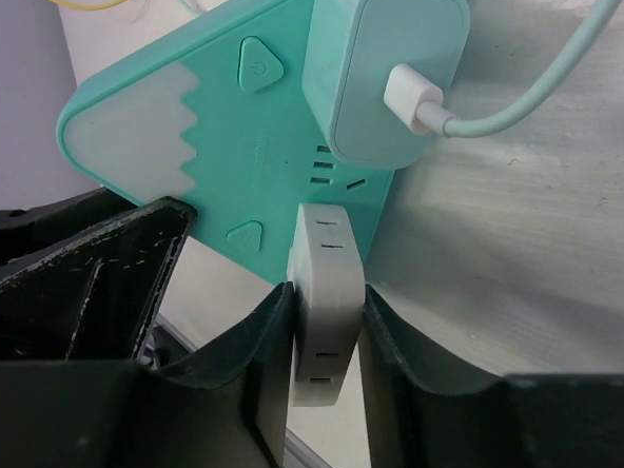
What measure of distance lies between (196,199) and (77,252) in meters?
0.044

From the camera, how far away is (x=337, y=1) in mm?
103

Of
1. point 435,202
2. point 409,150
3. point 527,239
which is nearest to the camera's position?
point 409,150

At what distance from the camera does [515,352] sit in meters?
0.152

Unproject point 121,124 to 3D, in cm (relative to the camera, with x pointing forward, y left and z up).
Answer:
(13.4, 6.0, 3.4)

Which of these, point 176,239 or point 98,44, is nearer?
point 176,239

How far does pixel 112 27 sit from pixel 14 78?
0.726 feet

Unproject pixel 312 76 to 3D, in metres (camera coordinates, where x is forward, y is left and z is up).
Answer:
(0.123, 0.000, 0.046)

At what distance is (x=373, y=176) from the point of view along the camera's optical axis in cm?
15.6

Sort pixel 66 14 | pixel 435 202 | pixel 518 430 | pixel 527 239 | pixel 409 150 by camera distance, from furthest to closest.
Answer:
pixel 66 14
pixel 435 202
pixel 527 239
pixel 409 150
pixel 518 430

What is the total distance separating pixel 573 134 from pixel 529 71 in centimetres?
2.4

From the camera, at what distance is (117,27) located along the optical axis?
1.297 ft

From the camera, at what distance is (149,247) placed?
0.498 ft

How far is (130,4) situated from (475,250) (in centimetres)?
35.7

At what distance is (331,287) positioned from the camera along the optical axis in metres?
0.119

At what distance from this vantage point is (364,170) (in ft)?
0.507

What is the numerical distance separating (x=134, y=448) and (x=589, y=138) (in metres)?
0.135

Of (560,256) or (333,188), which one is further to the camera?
(333,188)

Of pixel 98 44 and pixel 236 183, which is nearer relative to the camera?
pixel 236 183

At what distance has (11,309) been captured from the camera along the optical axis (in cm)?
14.8

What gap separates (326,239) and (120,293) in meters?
0.082

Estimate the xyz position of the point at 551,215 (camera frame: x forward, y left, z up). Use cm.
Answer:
(13.1, -7.8, 0.6)

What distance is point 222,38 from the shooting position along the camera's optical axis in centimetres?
12.5
